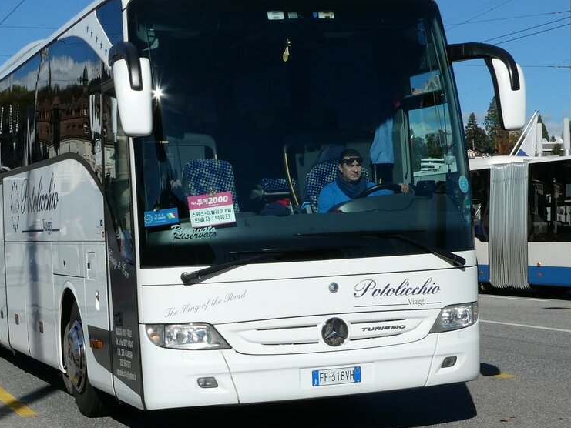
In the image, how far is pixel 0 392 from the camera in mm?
11471

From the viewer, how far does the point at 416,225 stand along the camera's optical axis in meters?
7.91

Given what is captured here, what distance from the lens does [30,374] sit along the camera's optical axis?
12972mm

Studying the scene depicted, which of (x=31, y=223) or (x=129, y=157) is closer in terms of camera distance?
(x=129, y=157)

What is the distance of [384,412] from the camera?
9268mm

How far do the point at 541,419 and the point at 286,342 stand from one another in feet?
7.64

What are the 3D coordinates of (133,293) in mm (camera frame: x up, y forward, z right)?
(-520, 7582, -990)

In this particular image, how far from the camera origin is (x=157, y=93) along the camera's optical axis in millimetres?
7570

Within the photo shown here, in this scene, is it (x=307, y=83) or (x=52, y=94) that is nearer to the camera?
(x=307, y=83)

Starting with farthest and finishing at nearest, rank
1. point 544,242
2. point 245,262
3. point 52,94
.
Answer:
point 544,242, point 52,94, point 245,262

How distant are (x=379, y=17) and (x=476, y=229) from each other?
19.1 meters

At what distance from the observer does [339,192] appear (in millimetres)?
7726

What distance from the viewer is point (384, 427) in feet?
28.2

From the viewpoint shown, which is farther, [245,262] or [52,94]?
[52,94]

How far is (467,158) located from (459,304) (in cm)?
102

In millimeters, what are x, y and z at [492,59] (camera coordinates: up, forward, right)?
(1099, 8253, 1469)

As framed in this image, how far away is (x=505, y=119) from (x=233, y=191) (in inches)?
81.8

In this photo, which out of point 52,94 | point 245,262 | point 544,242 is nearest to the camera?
point 245,262

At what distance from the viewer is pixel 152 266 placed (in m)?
7.43

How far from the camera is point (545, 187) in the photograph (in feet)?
79.8

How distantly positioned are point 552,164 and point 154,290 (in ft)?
59.0

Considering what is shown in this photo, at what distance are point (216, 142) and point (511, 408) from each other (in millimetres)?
3425

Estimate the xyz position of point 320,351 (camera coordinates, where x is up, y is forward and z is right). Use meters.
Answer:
(-0.90, 7.61, 0.23)
